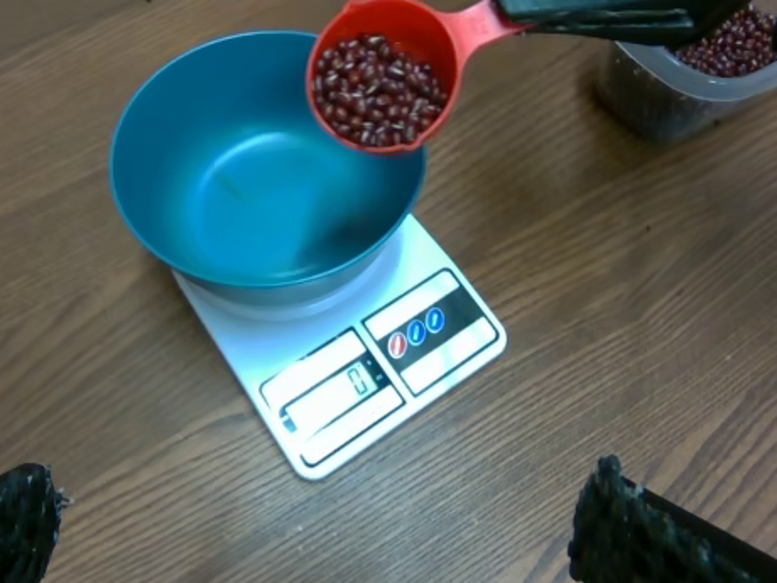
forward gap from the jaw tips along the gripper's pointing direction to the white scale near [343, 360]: 0.208 m
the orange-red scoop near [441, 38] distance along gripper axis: 0.174 m
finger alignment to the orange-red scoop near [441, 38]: 0.048 m right, 0.071 m up
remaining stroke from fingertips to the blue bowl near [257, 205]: 0.270 m
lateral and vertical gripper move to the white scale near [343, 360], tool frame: 0.012 m right, 0.103 m down
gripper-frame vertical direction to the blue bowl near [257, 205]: down
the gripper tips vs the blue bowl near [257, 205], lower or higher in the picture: lower
